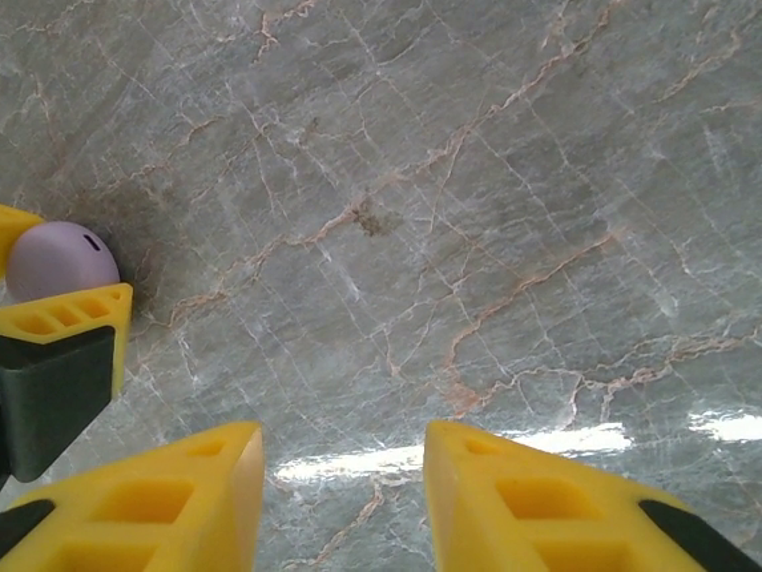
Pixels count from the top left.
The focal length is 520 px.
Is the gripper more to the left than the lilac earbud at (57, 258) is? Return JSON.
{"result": false}
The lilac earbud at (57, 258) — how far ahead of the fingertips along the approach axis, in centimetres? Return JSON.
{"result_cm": 11}
